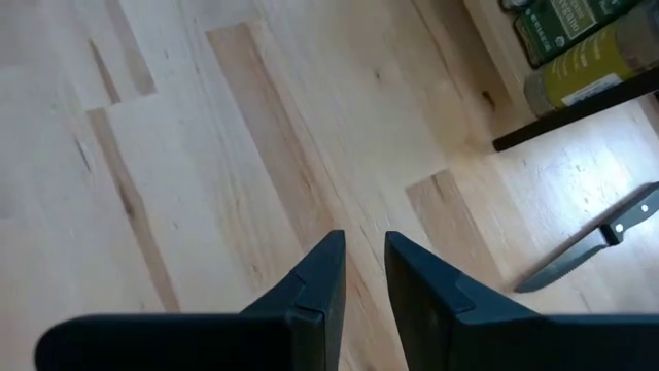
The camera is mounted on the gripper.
Query: What is the distance between point column 504, row 247 and point column 170, row 225, measured point to point? [inches]
Result: Around 9.5in
Query: nearer the camera? point column 170, row 225 or point column 420, row 41
Result: Point column 170, row 225
Query: Figure out whether point column 504, row 247 or point column 280, row 273 is nearer the camera.
Result: Point column 280, row 273
Query: How far off is point column 356, row 259 from whoever took this picture? [inches]
Result: Around 9.0in
Query: Depth of point column 118, row 124 from the viewer? [inches]
Result: Around 8.1in
Query: Distance of point column 280, row 273 relative to point column 457, row 109? [inches]
Result: Around 7.6in
